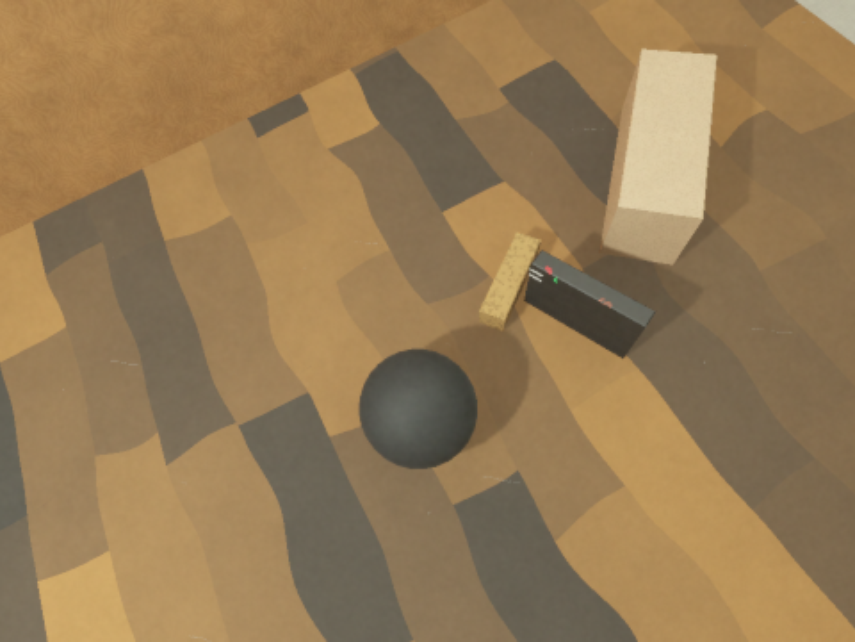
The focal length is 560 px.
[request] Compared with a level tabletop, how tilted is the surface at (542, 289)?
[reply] 90 deg.
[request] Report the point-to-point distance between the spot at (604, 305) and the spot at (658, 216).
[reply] 66 mm.
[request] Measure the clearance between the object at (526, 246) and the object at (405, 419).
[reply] 44 mm.
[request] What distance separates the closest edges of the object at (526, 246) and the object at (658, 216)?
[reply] 40 mm.
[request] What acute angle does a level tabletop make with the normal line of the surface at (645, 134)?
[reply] 90 deg.
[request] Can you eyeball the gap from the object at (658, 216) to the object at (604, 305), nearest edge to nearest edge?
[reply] 46 mm.
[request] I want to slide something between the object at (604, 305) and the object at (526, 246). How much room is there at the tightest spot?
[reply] 4 mm.
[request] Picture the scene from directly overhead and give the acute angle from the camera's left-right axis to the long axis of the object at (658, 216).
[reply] 76 deg.
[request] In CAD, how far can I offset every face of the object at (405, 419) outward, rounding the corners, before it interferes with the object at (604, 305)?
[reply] 71 mm.
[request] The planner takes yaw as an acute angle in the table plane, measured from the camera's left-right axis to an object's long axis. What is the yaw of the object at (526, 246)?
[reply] 65 deg.
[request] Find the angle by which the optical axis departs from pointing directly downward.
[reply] 24 deg.
